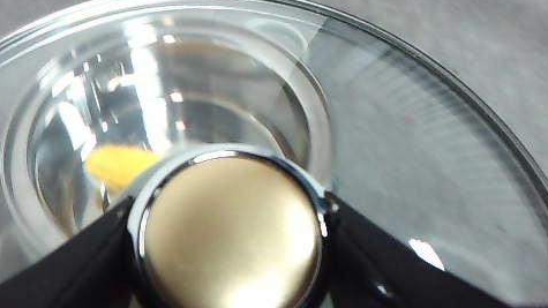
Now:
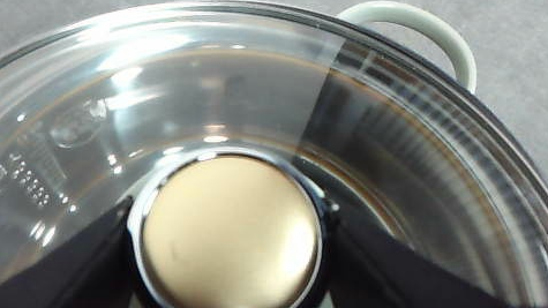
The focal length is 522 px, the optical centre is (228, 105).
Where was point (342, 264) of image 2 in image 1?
on the gripper
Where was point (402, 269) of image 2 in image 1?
on the gripper
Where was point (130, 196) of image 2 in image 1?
on the gripper
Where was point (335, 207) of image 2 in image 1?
on the gripper
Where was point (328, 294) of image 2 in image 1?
on the gripper
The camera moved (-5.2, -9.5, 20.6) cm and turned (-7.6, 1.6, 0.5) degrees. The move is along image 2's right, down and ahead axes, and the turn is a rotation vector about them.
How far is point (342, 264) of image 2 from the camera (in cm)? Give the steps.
In image 1: it moves with the camera, so can't triangulate
Estimated depth ≈ 10.6 cm
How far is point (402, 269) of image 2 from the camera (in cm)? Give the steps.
In image 1: it moves with the camera, so can't triangulate
Estimated depth ≈ 9.1 cm
